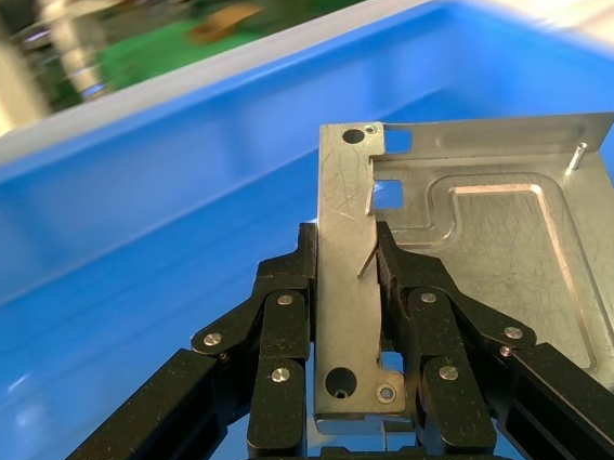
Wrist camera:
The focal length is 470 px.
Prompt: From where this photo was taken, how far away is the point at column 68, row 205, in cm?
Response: 25.6 centimeters

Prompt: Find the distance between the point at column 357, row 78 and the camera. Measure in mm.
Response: 333 millimeters

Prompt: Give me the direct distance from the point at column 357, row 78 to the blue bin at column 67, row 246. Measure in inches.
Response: 8.6 inches

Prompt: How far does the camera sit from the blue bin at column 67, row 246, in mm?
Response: 267 millimeters

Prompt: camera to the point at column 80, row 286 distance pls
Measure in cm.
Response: 26.8 centimeters

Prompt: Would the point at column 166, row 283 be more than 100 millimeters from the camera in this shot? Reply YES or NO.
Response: YES

